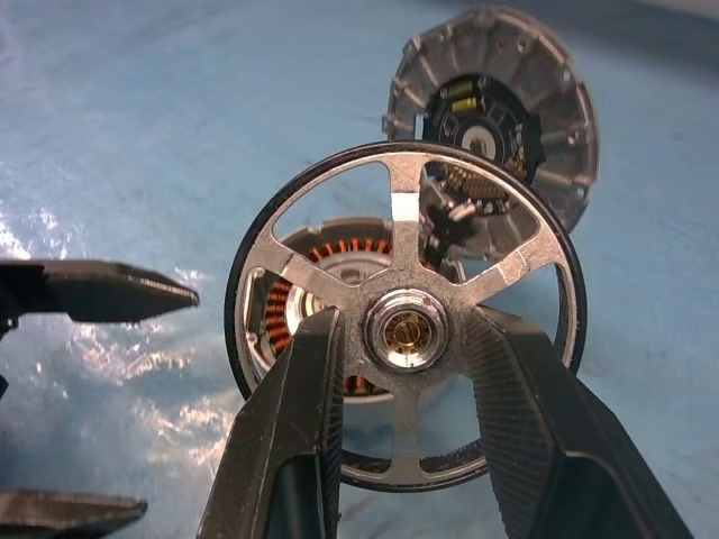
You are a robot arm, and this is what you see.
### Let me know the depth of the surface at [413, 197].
about 0.102 meters

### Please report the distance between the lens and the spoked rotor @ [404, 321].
about 0.099 meters

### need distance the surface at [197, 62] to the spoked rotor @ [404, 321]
about 0.398 meters

